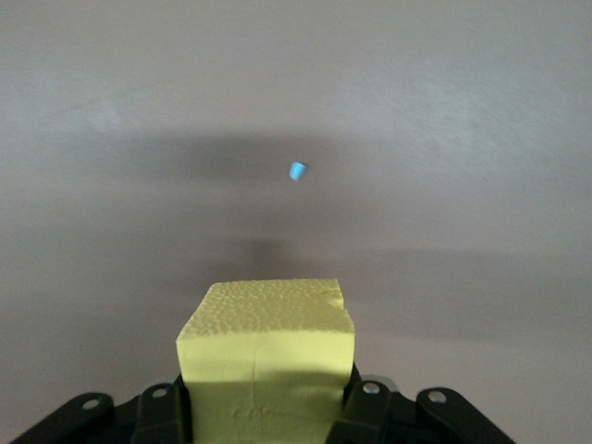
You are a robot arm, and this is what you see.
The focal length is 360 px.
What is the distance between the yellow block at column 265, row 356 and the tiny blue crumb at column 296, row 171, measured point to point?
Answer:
Approximately 15.5 centimeters.
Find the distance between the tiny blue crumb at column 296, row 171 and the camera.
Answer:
Approximately 24.7 centimeters.
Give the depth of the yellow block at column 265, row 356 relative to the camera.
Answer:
Approximately 11.4 centimeters.
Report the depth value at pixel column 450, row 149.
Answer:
Approximately 23.3 centimeters.
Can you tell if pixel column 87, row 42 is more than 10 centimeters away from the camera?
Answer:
Yes.
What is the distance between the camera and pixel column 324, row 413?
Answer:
Approximately 11.8 centimeters.
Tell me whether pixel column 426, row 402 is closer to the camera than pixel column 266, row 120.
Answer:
Yes.
